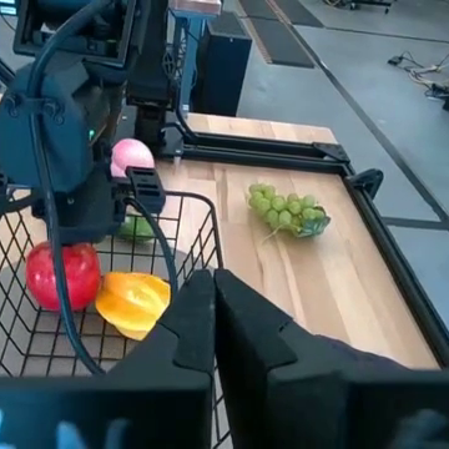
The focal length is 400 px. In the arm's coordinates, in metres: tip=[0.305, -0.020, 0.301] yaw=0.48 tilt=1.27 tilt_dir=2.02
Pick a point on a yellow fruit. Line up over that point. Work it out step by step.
Yellow fruit: pixel (132, 302)
Where the gripper would land: below the picture
Error right in the picture ≈ -0.029 m
Error up in the picture ≈ 0.206 m
Picture right, in the arm's axes = (cos(yaw), sin(yaw)) = (cos(0.48), sin(0.48)) = (0.887, 0.462)
Picture up, in the arm's axes = (-sin(yaw), cos(yaw)) = (-0.462, 0.887)
Move = error right × picture right + error up × picture up = -0.029 × (0.887, 0.462) + 0.206 × (-0.462, 0.887) = (-0.121, 0.169) m
Goal = tip + move = (0.305, -0.020) + (-0.121, 0.169) = (0.184, 0.149) m
Distance to move = √((-0.121)² + 0.169²) = 0.208 m
Lined up before the move (within 0.02 m)? 0.208 ≥ 0.02, so no
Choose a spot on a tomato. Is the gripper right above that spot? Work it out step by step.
Tomato: pixel (81, 271)
Where the gripper would land: below the picture
Error right in the picture ≈ -0.081 m
Error up in the picture ≈ 0.203 m
Picture right, in the arm's axes = (cos(yaw), sin(yaw)) = (cos(0.48), sin(0.48)) = (0.887, 0.462)
Picture up, in the arm's axes = (-sin(yaw), cos(yaw)) = (-0.462, 0.887)
Move = error right × picture right + error up × picture up = -0.081 × (0.887, 0.462) + 0.203 × (-0.462, 0.887) = (-0.166, 0.143) m
Goal = tip + move = (0.305, -0.020) + (-0.166, 0.143) = (0.139, 0.123) m
Distance to move = √((-0.166)² + 0.143²) = 0.219 m
Lined up (within 0.02 m)? 0.219 ≥ 0.02, so no
